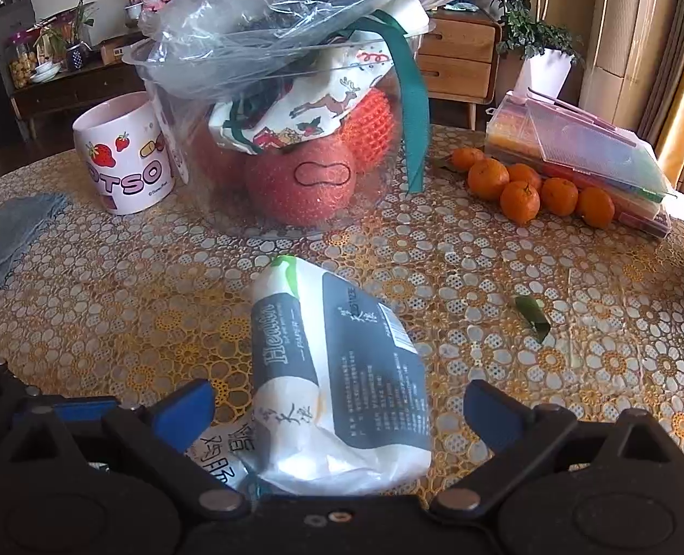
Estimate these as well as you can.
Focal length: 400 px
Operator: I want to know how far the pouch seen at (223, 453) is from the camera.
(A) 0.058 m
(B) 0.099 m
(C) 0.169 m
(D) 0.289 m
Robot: (C)
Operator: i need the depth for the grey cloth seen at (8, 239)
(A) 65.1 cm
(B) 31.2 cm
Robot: (B)
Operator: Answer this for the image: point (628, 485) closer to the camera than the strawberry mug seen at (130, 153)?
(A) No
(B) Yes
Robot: (B)
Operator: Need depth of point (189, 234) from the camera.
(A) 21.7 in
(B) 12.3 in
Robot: (B)
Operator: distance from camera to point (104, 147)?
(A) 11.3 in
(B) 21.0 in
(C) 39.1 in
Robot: (A)
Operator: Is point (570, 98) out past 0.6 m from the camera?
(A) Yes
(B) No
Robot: (A)
